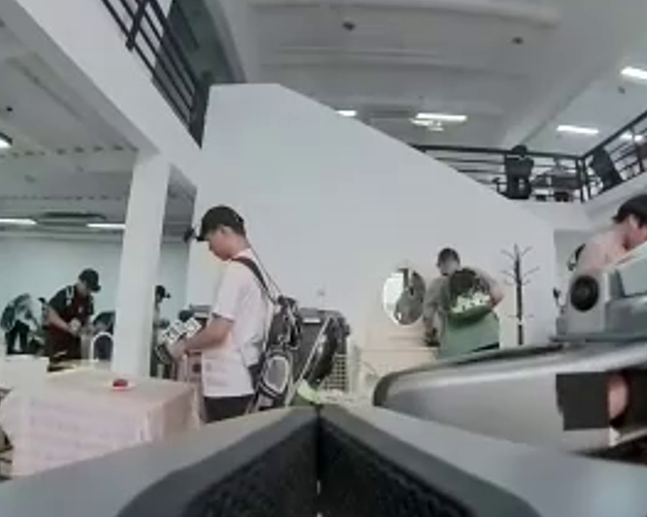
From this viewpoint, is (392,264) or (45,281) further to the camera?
(45,281)

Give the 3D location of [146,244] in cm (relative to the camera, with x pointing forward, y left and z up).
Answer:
(276.5, 140.8, 9.8)

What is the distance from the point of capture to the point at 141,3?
2.541 m

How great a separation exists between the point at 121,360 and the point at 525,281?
375.7 cm

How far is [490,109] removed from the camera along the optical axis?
707.3 cm

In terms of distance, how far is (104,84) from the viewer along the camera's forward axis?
2000 mm

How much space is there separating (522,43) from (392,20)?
2.388 metres

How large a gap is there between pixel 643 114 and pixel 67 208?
29.049 feet

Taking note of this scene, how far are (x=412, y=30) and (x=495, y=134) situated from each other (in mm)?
3274

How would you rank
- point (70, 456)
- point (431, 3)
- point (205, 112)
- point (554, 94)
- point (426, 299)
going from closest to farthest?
point (70, 456) < point (426, 299) < point (205, 112) < point (431, 3) < point (554, 94)

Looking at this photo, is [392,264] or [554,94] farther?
[554,94]

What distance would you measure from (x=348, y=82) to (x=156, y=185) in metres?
5.073

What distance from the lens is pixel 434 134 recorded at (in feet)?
24.874

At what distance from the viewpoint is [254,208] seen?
12.193 feet

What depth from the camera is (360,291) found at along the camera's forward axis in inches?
138.81

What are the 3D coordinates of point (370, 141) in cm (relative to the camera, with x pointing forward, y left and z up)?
(389.2, -51.4, 127.6)

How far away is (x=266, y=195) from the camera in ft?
12.291

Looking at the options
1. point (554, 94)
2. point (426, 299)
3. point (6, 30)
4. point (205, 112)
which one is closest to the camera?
point (6, 30)

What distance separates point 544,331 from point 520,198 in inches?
112.20

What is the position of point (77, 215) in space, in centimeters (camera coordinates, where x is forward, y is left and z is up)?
(504.4, 379.4, 63.1)

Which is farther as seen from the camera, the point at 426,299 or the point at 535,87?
the point at 535,87

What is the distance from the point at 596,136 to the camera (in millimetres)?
6847

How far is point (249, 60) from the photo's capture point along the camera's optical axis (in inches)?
218.18
